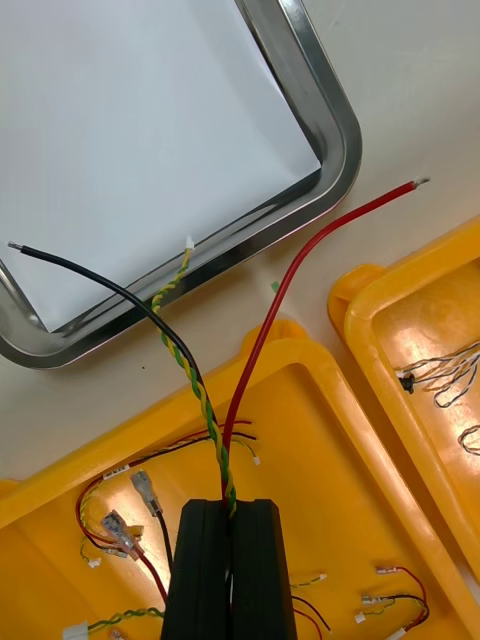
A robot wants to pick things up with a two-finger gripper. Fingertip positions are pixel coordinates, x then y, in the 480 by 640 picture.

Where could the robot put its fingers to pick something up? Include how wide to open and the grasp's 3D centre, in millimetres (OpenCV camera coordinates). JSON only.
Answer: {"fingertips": [[332, 192], [346, 246]], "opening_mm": 33, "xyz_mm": [64, -59, 232]}

